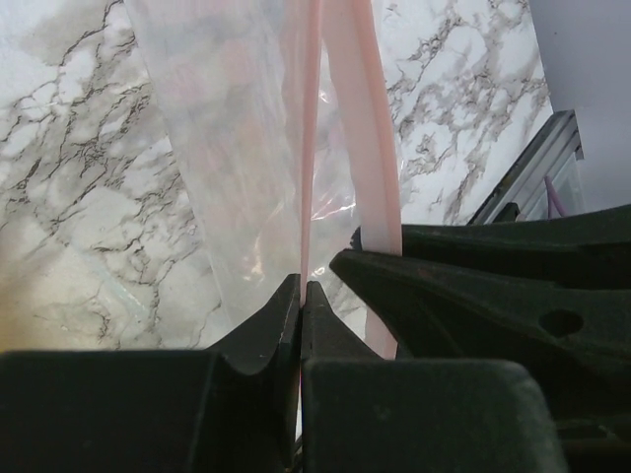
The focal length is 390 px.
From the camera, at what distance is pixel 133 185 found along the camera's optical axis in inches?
9.81

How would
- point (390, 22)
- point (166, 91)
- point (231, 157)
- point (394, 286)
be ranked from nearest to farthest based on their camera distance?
point (394, 286) < point (166, 91) < point (231, 157) < point (390, 22)

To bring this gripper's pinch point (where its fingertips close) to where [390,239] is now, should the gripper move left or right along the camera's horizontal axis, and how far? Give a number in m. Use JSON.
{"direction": "right", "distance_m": 0.033}

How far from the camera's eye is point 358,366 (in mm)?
34

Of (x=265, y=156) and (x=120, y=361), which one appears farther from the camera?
(x=265, y=156)

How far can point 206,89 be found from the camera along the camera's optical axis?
0.27 meters

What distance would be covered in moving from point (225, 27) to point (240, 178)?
107 millimetres

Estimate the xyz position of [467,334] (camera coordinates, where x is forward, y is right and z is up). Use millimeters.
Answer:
(116, 45, -28)

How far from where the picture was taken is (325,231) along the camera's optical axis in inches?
13.61

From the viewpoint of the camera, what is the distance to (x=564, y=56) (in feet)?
1.80

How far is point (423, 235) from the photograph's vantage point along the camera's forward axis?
0.452 ft

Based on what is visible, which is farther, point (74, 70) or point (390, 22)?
point (390, 22)

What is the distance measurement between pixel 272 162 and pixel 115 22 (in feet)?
0.44

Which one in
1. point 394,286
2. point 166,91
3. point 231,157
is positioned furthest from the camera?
point 231,157

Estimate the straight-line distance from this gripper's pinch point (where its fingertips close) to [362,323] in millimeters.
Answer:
254

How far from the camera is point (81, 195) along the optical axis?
23.2cm

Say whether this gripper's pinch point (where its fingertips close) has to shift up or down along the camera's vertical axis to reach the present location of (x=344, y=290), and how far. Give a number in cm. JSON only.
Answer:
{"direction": "down", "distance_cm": 2.8}

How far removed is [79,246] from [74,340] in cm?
5.9

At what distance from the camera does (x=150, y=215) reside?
0.845 ft

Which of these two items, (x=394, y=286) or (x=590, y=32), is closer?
(x=394, y=286)

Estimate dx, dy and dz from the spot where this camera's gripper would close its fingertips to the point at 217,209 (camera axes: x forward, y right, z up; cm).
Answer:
(13.6, -6.8, 4.2)

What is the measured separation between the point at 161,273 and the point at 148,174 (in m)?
0.07

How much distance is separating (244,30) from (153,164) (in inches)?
4.68

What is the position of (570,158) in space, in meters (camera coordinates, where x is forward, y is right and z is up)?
(0.628, 0.414, 0.137)

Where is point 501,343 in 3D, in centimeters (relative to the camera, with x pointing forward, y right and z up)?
(10.6, 5.1, -2.8)

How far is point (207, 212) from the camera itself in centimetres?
28.1

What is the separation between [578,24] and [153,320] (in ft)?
2.06
